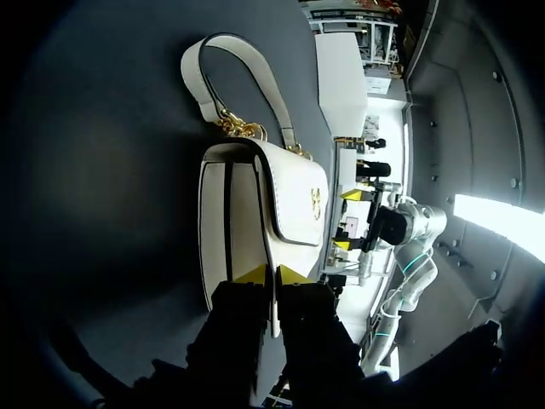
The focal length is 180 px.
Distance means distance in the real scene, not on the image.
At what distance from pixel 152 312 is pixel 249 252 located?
83 millimetres

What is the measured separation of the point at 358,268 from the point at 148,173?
83.97 inches

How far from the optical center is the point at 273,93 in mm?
178

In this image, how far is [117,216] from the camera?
65 millimetres

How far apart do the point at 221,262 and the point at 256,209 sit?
0.169 feet

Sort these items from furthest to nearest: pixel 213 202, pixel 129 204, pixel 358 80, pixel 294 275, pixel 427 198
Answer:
pixel 427 198, pixel 358 80, pixel 213 202, pixel 294 275, pixel 129 204

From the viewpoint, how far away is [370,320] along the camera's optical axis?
3938 mm

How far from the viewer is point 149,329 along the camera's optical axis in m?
0.07

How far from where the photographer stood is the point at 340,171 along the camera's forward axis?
1508 mm

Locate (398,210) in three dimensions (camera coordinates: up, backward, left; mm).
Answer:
(-16, -332, -281)

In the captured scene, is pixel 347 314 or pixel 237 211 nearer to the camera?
pixel 237 211

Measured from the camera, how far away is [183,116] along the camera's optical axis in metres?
0.10

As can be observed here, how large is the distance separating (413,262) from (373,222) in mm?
214

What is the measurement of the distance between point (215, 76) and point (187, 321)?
19.5 cm

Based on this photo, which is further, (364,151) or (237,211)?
(364,151)

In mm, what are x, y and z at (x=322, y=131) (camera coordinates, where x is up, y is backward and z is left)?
(235, -547, -165)

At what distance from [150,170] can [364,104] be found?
0.54m

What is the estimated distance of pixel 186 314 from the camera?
10.8 cm

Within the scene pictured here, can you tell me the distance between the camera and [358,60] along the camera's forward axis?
39.4 cm

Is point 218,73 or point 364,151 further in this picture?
point 364,151

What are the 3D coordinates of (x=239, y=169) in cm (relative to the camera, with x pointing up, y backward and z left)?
(2.2, -11.8, 2.2)

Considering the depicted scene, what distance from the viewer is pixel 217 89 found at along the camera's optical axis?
11.7 cm

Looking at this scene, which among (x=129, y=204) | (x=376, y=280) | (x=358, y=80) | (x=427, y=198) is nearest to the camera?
(x=129, y=204)
